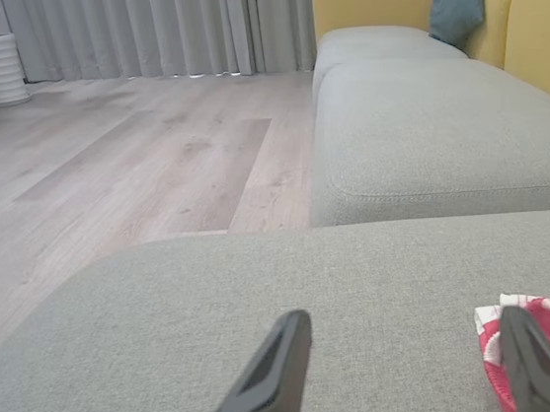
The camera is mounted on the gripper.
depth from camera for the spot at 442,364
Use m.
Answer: 0.270
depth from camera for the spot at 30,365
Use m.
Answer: 0.368
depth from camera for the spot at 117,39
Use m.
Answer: 3.874
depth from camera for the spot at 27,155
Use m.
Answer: 2.285
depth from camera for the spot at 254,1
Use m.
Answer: 3.675
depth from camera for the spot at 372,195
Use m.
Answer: 0.657
